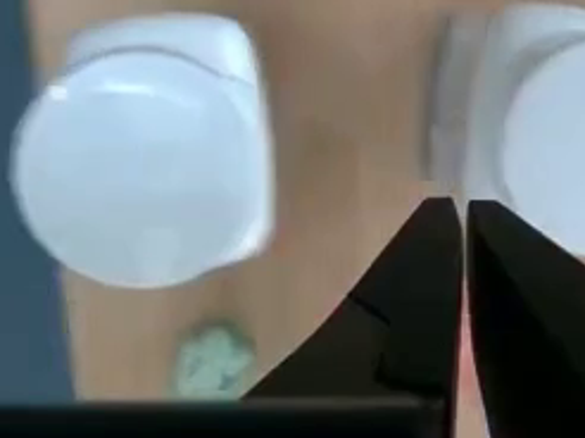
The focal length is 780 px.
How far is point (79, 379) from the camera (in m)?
0.208
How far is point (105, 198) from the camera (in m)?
0.122
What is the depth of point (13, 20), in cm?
33.4
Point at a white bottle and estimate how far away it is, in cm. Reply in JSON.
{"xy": [141, 141], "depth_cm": 12.2}
